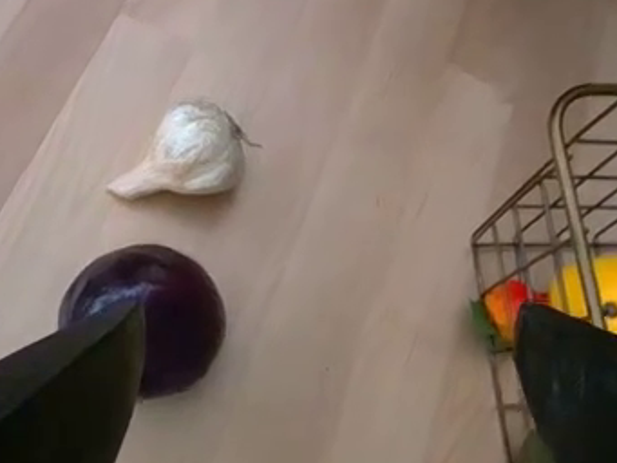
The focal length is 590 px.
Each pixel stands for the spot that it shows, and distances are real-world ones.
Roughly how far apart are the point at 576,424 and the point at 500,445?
0.758ft

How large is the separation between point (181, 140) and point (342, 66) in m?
0.126

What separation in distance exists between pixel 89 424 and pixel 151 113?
0.248 meters

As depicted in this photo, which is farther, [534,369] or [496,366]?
[496,366]

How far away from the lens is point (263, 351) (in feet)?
0.927

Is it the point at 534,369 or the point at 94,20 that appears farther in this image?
the point at 94,20

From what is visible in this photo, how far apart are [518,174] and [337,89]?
11.6 cm

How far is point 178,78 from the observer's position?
0.318 metres

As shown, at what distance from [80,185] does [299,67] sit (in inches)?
5.52

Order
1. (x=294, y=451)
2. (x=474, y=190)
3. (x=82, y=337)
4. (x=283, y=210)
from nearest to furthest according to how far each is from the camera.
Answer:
(x=82, y=337)
(x=294, y=451)
(x=283, y=210)
(x=474, y=190)

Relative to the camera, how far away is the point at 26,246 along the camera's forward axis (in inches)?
10.64

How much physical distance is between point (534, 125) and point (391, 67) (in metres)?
0.094

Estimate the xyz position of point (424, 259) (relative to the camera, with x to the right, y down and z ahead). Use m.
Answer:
(0.061, 0.015, 0.318)

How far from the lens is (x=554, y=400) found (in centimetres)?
9.1

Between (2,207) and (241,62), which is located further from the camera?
(241,62)

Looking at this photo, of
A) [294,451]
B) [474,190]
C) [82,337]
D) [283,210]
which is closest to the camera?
[82,337]

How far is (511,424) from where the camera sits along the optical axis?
0.989 feet

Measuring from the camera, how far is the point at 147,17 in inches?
12.79

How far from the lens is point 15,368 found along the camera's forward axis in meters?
0.073

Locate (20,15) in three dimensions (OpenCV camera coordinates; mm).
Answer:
(-157, -118, 307)

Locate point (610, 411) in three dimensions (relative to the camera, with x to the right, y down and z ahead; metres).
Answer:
(0.039, 0.024, 0.080)

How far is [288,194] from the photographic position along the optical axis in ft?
1.022

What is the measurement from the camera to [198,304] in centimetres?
23.8
